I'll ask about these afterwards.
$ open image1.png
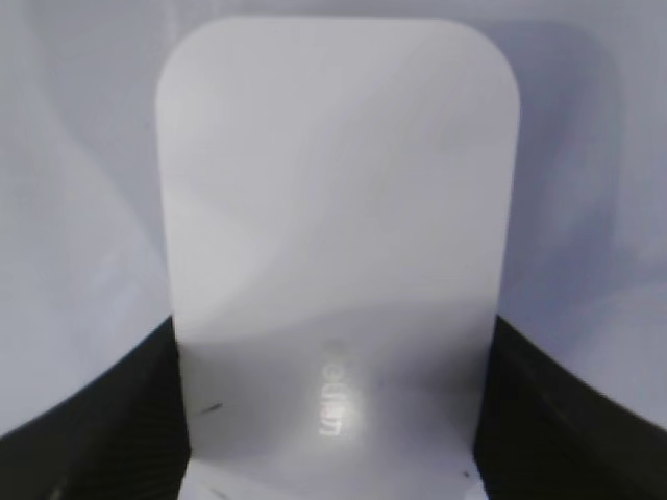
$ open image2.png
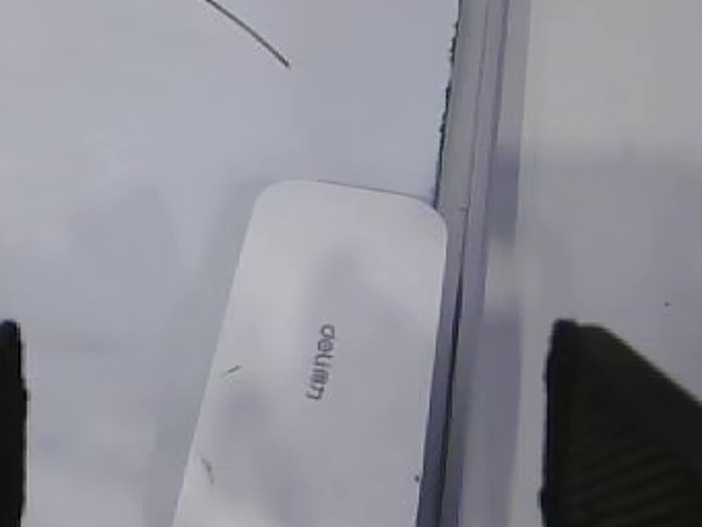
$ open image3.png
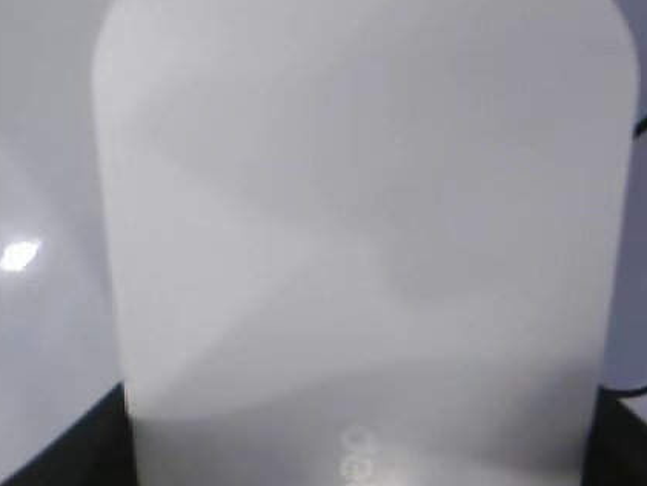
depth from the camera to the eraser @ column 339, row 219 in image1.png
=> 90mm
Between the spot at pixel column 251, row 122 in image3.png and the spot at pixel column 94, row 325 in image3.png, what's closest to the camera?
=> the spot at pixel column 251, row 122 in image3.png
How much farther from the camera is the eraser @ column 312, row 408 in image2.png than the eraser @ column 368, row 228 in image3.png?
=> 189mm
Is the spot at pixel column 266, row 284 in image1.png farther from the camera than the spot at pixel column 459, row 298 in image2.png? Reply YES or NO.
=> NO
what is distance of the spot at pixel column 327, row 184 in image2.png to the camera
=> 323mm
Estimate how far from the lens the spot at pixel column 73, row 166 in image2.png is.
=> 352mm
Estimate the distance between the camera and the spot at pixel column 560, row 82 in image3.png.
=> 81mm
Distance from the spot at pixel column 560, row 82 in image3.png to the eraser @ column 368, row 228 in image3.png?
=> 27mm
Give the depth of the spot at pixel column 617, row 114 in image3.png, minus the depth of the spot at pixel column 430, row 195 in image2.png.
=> -273mm
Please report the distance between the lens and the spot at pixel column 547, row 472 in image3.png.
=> 97mm
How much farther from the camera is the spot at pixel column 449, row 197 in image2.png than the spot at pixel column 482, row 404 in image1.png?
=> 253mm
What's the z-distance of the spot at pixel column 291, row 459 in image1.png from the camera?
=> 106mm
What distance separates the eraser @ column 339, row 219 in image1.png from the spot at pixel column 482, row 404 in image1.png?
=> 47mm
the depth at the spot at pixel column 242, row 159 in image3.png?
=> 87mm
